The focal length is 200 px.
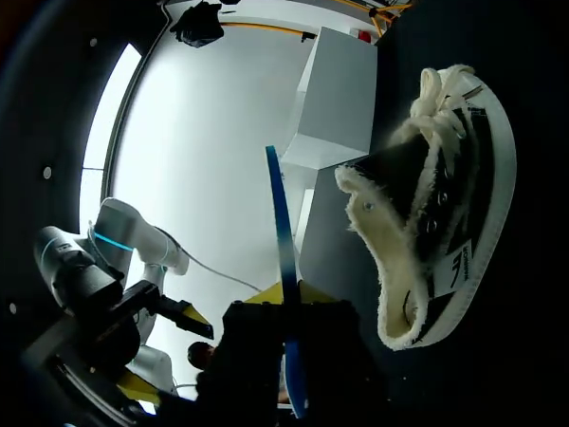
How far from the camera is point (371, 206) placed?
6.16 inches

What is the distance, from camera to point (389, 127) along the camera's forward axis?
0.275 metres

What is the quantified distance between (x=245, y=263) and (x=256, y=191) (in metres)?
0.588

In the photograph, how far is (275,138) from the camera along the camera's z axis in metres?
1.485

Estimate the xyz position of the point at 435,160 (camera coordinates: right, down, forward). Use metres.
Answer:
(0.082, -0.029, 0.083)

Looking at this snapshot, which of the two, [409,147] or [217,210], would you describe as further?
[217,210]

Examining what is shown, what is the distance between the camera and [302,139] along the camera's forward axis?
0.351 m

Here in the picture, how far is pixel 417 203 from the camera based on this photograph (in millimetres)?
83

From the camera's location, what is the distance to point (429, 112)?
0.308ft

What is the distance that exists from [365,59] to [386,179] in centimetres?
40.0

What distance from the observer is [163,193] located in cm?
146.2

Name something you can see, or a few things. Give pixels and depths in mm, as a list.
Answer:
- shoe (434, 204): 82 mm

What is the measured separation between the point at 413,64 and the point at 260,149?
1376mm

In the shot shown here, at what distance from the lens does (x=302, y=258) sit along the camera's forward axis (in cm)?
71.3

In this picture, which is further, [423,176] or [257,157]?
[257,157]

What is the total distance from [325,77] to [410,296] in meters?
0.376

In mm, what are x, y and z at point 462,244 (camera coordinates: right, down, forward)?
(107, 19, 84)

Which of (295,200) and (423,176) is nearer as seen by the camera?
(423,176)
